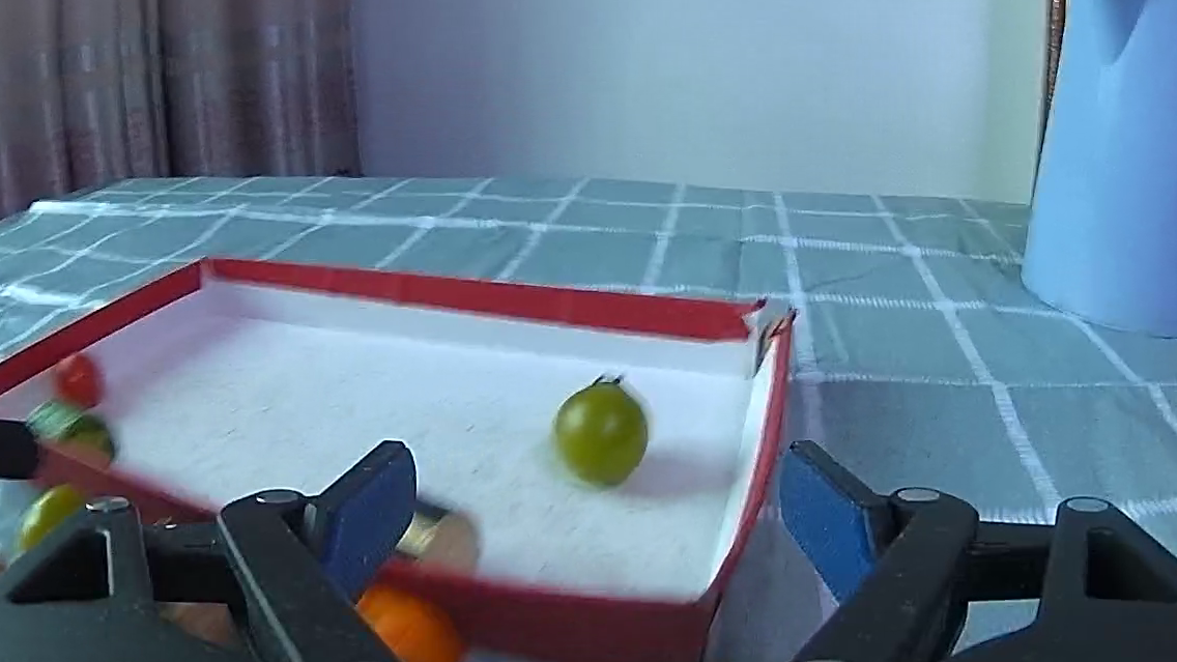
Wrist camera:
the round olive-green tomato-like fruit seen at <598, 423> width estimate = 3 cm
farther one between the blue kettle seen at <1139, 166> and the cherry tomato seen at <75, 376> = the blue kettle
